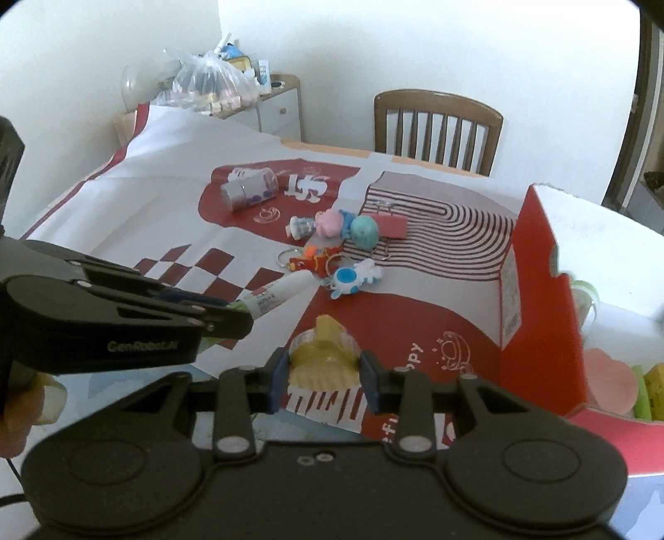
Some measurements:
1. How far apart are pixel (98, 362) and the yellow tape dispenser @ (324, 353) in real space, point to point? Tell me briefly.
Around 8.9 cm.
2. Give an estimate of the distance between pixel (216, 326) and pixel (266, 29). Tell me briefly.
approx 124.6 cm
3. Which has the lower depth value, pixel (473, 122) or the yellow tape dispenser @ (324, 353)? Tell me briefly.
Going with the yellow tape dispenser @ (324, 353).
4. What's the extra depth of pixel (487, 82) beyond pixel (157, 316)? Tell me briefly.
Roughly 65.7 cm farther from the camera.
5. Find the real distance, not the image one, between pixel (422, 135) and pixel (487, 82). Tell me briefly.
About 32.0 cm, straight-line.
6. Is the distance from the camera to pixel (216, 326) greater than the distance to pixel (266, 29)?
No
7. Check which of pixel (98, 362) and pixel (422, 135) is farther from the camera. Tell me briefly.
Pixel (422, 135), it's more distant.
8. Estimate the true distance between pixel (473, 122) and pixel (157, 316). Tell me briefly.
Roughly 110.8 cm in a straight line.
